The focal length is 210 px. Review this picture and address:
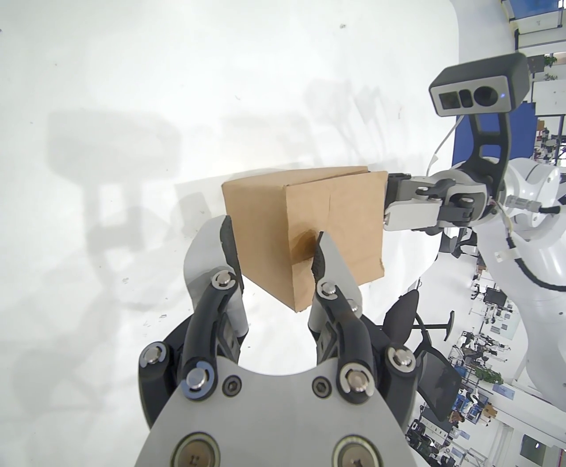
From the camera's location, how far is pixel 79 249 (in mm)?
124

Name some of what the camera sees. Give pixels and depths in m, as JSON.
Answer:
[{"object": "carton", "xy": [328, 230], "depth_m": 0.135}]

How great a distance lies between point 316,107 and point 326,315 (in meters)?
0.213

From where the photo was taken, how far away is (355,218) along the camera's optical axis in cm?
14.6

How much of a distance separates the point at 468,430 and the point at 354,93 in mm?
7651

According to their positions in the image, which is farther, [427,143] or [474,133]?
[427,143]

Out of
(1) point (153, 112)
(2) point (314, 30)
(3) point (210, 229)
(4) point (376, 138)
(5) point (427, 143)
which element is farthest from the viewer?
(5) point (427, 143)

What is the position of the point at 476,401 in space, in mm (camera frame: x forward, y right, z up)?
(4843, 5148, -4155)

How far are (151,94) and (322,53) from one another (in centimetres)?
17.4

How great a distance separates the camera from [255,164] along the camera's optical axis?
18.6 centimetres

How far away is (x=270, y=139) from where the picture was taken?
19.0 cm

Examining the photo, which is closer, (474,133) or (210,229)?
(210,229)

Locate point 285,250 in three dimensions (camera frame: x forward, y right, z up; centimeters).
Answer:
(12.9, 0.6, -0.7)

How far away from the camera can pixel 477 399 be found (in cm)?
485.2

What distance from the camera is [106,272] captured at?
0.443ft

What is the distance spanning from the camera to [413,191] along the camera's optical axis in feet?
0.676

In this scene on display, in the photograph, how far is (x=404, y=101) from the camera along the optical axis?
1.028 ft

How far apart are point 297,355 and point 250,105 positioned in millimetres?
294
